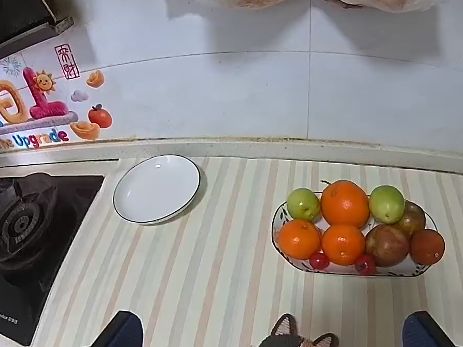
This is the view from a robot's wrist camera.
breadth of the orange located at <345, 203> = 7cm
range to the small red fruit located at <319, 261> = 44cm
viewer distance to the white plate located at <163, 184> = 59cm
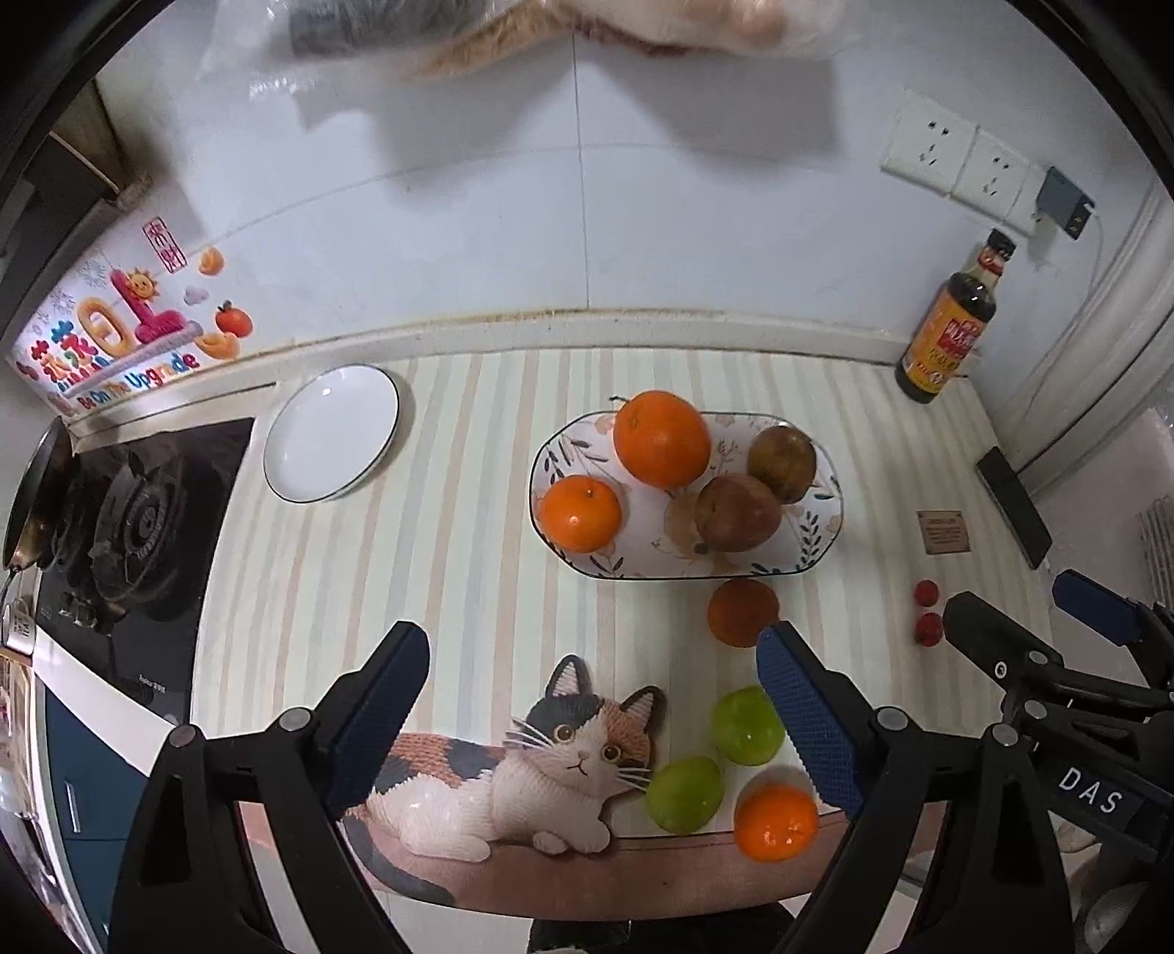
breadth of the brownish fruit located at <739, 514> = 7cm
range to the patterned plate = 37cm
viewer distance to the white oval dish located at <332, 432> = 43cm
